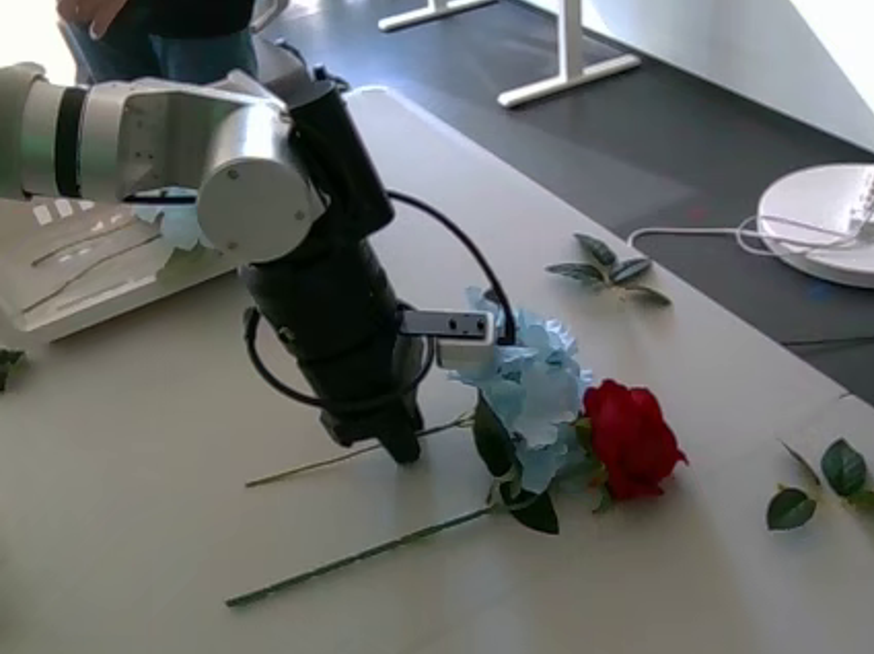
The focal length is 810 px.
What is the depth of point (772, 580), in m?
0.54
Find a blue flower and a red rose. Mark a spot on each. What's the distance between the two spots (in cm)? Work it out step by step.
Blue flower: pixel (539, 391), depth ≈ 57.0 cm
Red rose: pixel (636, 447), depth ≈ 56.8 cm
Difference in the image plane ≈ 7.8 cm
Depth difference = 57.0 − 56.8 = 0.2 cm
Straight-line distance = √(difference in the image plane² + depth difference²) = √(7.8² + 0.2²) = 7.8 cm
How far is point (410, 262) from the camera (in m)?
0.86
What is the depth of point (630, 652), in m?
0.51
